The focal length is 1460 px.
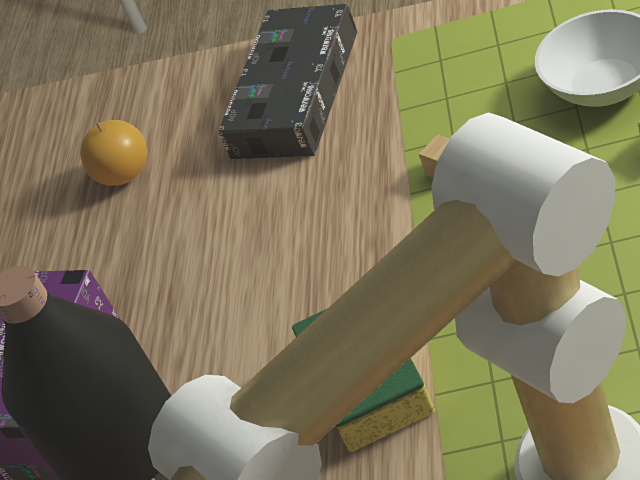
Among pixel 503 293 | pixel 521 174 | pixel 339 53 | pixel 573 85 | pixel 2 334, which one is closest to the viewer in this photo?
pixel 521 174

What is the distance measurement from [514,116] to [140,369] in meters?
0.505

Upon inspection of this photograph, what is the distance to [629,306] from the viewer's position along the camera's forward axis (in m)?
1.087

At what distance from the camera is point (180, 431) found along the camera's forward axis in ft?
2.731

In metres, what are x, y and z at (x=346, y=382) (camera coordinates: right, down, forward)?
(0.015, 0.079, 0.811)

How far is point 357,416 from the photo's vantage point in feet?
3.443

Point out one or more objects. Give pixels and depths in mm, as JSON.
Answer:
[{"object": "bowl", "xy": [592, 58], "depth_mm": 1274}]

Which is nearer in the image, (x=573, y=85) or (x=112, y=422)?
(x=112, y=422)

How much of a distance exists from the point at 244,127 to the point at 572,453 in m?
0.502

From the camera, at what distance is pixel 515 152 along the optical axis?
2.581ft

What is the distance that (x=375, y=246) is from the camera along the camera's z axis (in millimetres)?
1210

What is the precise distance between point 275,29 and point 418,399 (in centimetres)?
47.3

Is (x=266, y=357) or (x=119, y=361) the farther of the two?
(x=266, y=357)

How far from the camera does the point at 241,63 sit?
143.4 cm

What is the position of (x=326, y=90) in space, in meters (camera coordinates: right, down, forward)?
(0.006, -0.136, 1.335)

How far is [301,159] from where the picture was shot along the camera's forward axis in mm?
1311

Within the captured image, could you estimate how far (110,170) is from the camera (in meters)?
1.327

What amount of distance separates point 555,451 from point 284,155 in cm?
47.7
